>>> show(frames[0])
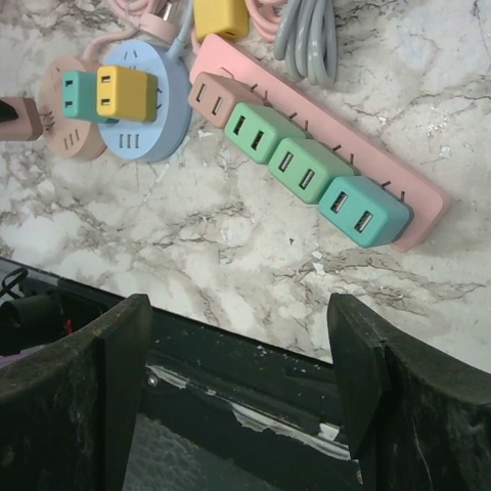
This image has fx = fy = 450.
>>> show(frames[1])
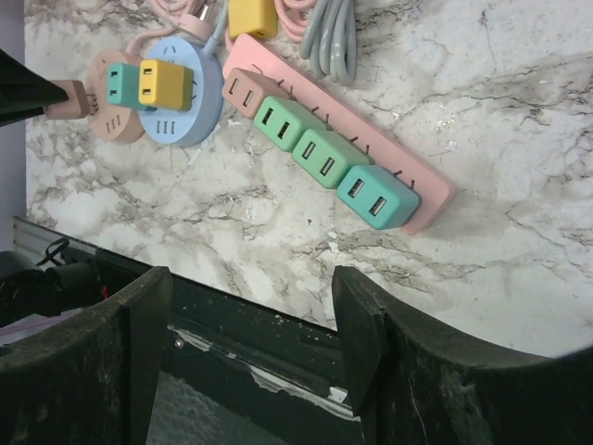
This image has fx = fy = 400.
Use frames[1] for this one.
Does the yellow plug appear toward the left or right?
left

